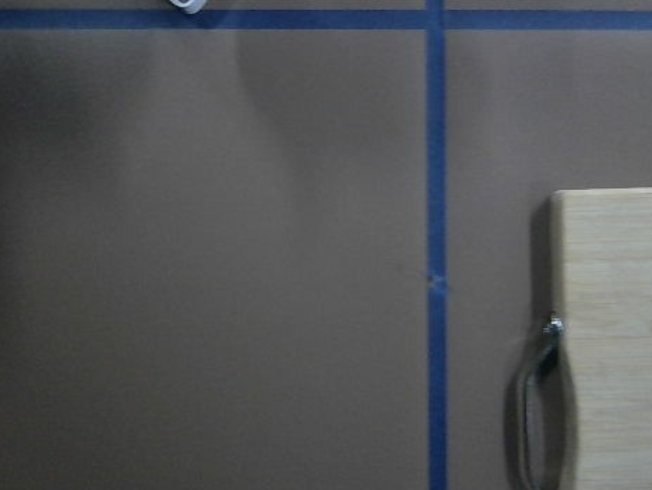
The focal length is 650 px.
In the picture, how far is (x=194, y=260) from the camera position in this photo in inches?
13.02

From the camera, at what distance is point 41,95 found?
0.327 m

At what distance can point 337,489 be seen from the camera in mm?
338

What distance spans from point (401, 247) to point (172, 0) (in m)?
0.164

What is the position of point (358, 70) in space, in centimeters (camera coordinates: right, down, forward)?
(1.6, -8.8, 32.2)

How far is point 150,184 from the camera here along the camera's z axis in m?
0.328

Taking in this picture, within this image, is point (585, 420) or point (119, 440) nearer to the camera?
point (585, 420)

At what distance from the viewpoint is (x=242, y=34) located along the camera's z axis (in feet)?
1.057

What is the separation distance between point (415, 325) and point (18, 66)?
0.236 m

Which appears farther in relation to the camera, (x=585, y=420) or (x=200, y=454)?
(x=200, y=454)

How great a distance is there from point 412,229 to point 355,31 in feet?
0.340

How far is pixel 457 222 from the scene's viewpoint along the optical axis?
1.071 ft

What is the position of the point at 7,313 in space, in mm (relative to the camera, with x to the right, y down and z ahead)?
(-158, 34, 334)

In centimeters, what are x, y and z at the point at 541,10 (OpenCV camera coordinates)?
(10.8, -11.8, 31.7)

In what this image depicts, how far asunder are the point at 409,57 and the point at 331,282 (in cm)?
12.0

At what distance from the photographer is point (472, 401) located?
333mm

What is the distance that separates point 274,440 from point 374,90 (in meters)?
0.185

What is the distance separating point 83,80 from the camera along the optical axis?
1.069 ft

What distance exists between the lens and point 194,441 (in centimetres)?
33.7

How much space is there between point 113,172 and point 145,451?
14.1 centimetres
